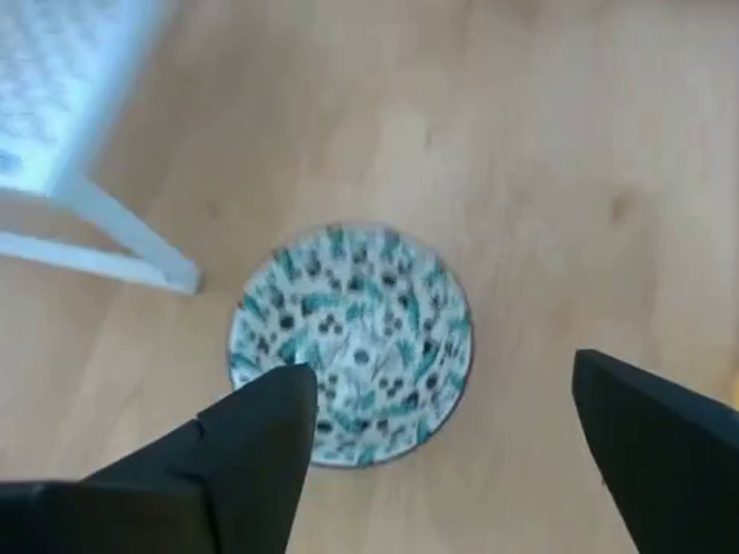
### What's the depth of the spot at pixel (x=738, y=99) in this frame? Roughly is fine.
Depth: 32 centimeters.

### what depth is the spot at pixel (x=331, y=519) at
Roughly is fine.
It's roughly 26 centimeters from the lens.

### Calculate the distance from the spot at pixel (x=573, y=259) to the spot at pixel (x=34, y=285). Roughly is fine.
About 34 centimeters apart.

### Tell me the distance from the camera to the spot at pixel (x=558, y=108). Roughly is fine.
The camera is 34 centimeters from the spot at pixel (x=558, y=108).

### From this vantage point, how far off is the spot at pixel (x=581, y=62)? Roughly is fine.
Around 35 centimeters.

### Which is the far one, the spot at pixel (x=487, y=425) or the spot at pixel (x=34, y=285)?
The spot at pixel (x=34, y=285), it's more distant.

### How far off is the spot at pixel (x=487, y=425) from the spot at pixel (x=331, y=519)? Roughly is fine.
Looks like 10 centimeters.

